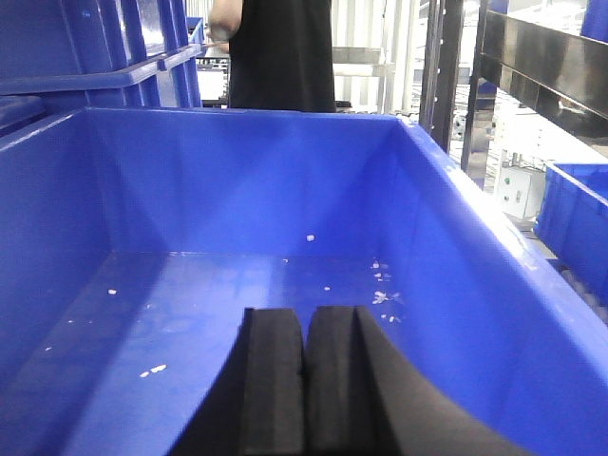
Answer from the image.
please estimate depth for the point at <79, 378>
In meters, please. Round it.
0.36 metres
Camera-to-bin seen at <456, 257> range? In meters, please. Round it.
0.29 metres
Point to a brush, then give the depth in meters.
Can't see any brush
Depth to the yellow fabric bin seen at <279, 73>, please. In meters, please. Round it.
No yellow fabric bin visible
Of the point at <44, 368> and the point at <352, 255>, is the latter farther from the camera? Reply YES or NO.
YES
